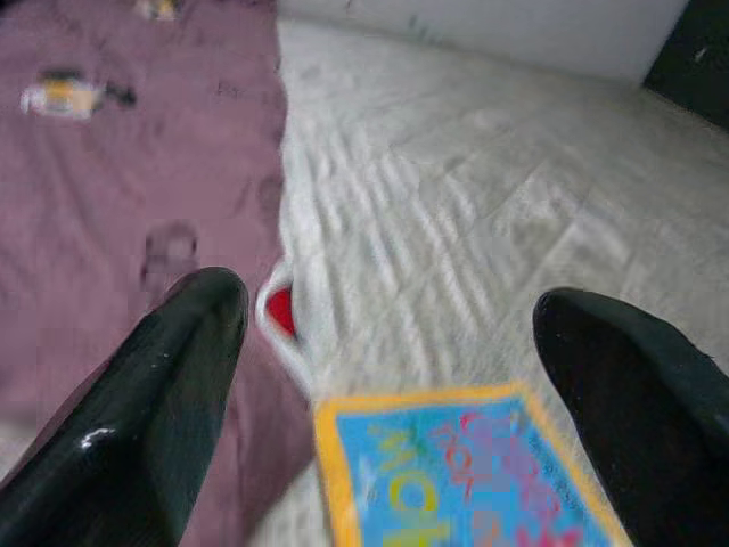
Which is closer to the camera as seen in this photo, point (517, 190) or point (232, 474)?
point (232, 474)

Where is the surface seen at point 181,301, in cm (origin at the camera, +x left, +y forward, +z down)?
(3.2, 8.0, 0.5)

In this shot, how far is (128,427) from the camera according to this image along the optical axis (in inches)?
2.19

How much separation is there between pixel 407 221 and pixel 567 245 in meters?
0.219

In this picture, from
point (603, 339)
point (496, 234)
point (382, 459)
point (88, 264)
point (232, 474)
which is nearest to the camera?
point (603, 339)

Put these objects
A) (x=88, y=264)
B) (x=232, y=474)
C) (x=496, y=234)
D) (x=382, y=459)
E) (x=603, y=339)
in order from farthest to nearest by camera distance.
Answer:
1. (x=496, y=234)
2. (x=88, y=264)
3. (x=382, y=459)
4. (x=232, y=474)
5. (x=603, y=339)

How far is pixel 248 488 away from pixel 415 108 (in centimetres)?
78.8

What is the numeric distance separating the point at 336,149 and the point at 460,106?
41.1 cm

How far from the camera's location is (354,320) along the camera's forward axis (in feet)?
1.338

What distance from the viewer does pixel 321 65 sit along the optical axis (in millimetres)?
958

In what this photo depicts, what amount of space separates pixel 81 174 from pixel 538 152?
72.6 cm

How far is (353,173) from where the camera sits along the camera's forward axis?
62.1 centimetres

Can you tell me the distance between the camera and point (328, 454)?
0.983 feet

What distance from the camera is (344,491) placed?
0.282 metres

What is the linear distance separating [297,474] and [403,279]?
23.1cm

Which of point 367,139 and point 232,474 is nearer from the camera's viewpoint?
point 232,474

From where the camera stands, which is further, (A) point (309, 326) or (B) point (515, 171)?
(B) point (515, 171)

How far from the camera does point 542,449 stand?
0.341 m

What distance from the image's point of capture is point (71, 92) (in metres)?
0.583

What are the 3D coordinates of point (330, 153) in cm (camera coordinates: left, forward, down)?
(5.1, 65.5, -16.8)

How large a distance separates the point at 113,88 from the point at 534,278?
59.5cm

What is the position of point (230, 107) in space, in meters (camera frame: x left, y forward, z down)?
(0.189, 0.637, -0.227)

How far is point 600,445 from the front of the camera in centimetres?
8.0
